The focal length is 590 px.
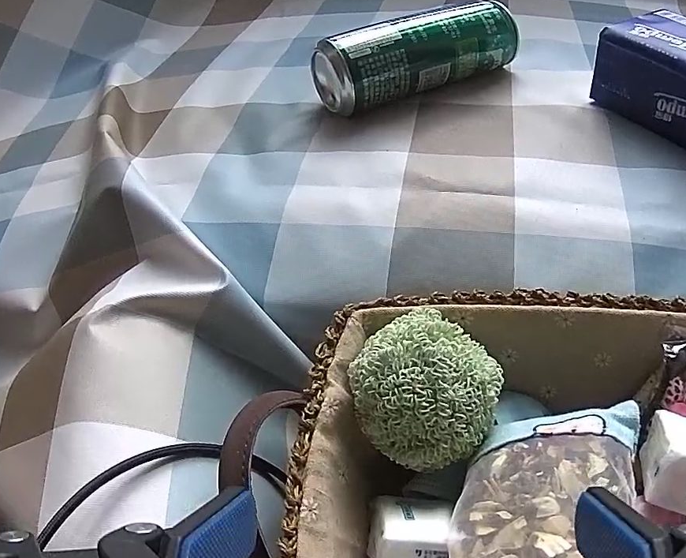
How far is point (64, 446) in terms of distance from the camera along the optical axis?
0.732 feet

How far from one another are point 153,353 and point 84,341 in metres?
0.035

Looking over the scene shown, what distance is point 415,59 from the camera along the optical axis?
36.6 centimetres

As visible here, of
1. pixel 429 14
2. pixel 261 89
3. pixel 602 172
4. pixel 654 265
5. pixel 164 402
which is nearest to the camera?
pixel 164 402

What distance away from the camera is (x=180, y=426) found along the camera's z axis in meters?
0.237

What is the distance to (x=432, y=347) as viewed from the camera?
0.733 feet

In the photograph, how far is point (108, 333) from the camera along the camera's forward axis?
0.843ft

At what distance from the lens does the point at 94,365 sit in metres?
0.246

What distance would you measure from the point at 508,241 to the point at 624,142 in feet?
0.398

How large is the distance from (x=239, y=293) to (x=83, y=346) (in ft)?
0.261

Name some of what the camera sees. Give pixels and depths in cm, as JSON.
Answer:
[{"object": "green knitted ball", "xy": [425, 388], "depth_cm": 21.9}, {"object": "green can", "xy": [416, 54], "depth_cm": 36.5}, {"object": "checked tablecloth", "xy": [412, 223], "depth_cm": 31.0}]

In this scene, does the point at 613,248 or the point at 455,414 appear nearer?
the point at 455,414

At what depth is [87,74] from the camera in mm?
526

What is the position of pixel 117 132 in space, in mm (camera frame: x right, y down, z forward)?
(-156, -103, 377)

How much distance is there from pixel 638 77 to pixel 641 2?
28.2 cm

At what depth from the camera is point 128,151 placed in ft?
1.280

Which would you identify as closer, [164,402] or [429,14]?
[164,402]

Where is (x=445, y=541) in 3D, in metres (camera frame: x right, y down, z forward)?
(0.036, 0.095, 0.198)
